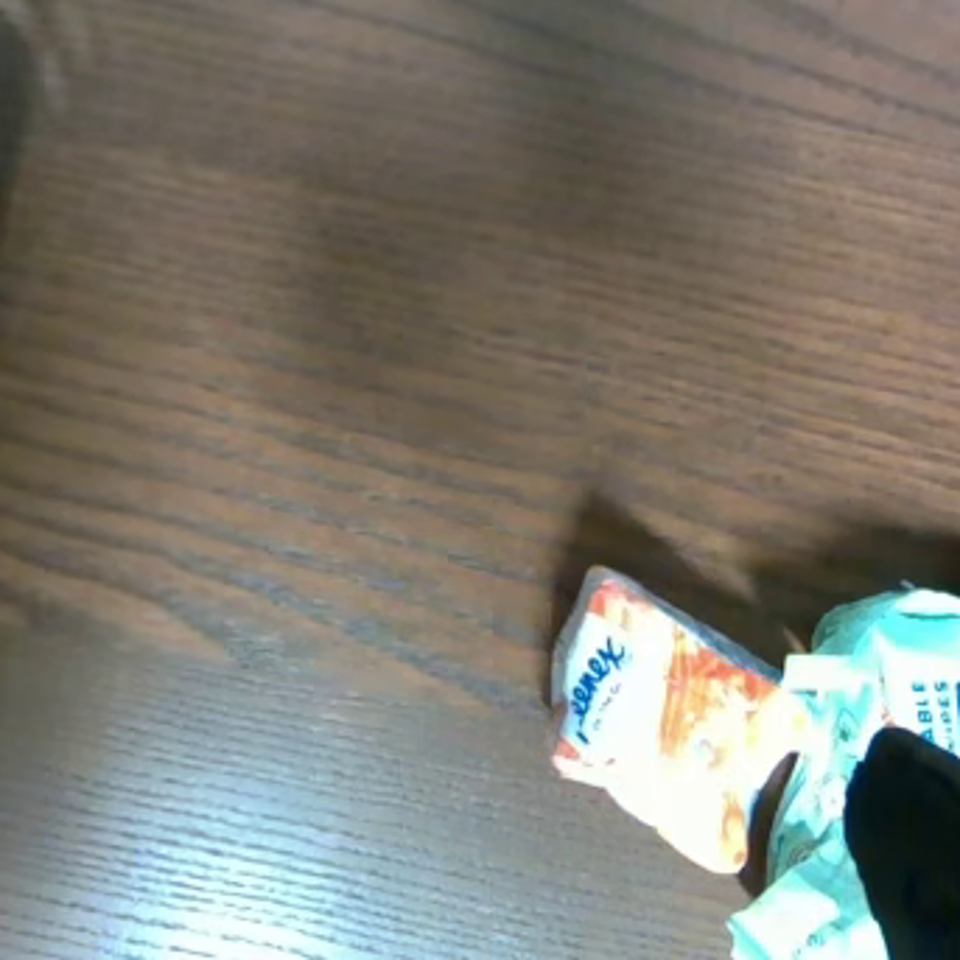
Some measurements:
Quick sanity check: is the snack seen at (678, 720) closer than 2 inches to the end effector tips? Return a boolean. False
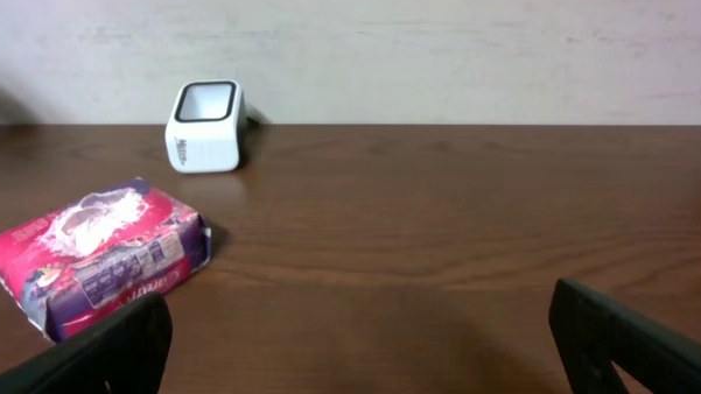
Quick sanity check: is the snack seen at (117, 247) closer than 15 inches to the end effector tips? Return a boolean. True
